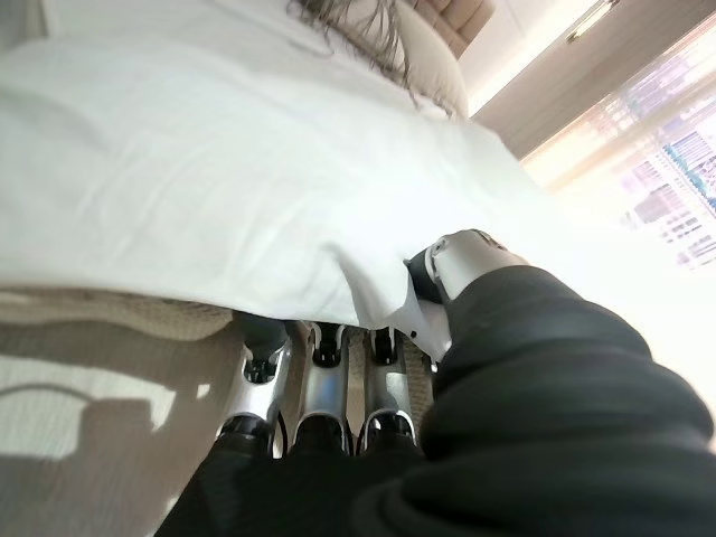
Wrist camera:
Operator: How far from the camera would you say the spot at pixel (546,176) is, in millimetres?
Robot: About 2783mm
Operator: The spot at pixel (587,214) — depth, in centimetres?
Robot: About 259.4cm
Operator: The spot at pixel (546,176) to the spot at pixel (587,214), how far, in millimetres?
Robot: About 436mm
